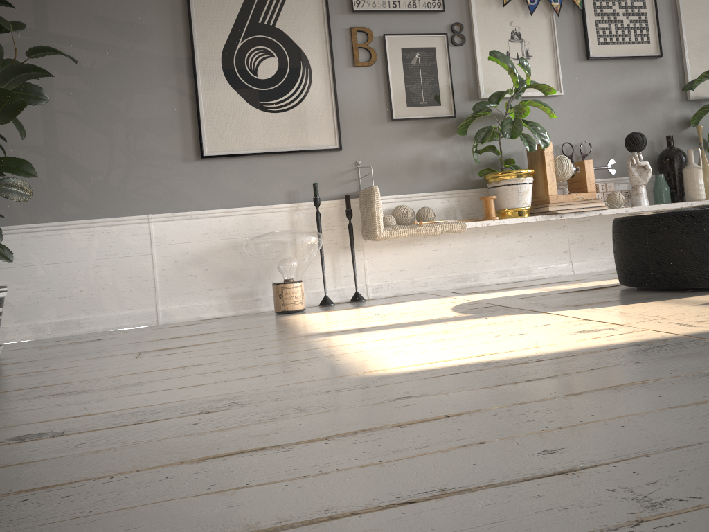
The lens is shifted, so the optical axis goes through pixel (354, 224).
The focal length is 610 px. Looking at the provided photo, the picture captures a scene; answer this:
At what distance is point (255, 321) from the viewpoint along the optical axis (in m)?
2.98

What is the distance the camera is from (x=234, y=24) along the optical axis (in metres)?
3.50

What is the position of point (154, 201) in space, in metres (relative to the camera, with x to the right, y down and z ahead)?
(-1.10, -0.13, 3.37)

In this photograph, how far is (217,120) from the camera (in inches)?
136

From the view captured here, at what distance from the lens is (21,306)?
3.18 metres

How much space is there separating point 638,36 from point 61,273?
3899mm

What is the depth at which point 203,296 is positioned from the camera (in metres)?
3.40

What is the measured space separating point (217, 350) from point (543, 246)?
2444 mm

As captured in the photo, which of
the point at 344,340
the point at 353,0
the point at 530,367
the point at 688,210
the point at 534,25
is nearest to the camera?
the point at 530,367

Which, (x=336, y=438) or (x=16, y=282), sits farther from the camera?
(x=16, y=282)

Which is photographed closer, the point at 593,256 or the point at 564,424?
the point at 564,424

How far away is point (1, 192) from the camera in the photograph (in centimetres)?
270

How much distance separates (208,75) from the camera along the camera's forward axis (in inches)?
136

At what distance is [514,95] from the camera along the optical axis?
354cm

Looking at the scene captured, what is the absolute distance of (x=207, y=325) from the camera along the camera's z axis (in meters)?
2.99

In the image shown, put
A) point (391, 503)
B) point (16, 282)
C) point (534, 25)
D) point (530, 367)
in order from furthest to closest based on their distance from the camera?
point (534, 25), point (16, 282), point (530, 367), point (391, 503)

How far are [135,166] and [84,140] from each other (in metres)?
0.29

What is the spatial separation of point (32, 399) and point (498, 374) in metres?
1.23

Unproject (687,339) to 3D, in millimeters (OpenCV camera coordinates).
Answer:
(868, 302, 1599)

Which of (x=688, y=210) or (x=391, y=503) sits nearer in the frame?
(x=391, y=503)

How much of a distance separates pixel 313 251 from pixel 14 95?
1508mm

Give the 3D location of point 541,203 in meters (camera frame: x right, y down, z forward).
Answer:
(1.14, -0.13, 3.74)

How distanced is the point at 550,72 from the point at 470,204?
1.04 m
